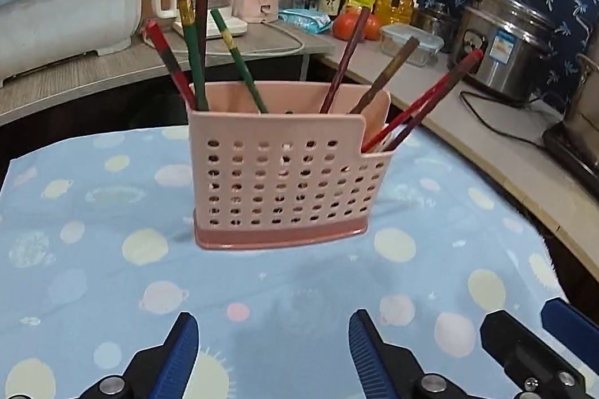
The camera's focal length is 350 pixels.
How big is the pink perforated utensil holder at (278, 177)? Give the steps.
Real span: about 15.8 cm
Opposite edges: (288, 82), (293, 245)
Apparent span = sqrt((293 - 288)^2 + (245 - 82)^2) = 163 px
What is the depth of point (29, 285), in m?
0.277
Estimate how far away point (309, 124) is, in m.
0.250
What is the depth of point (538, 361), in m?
0.095
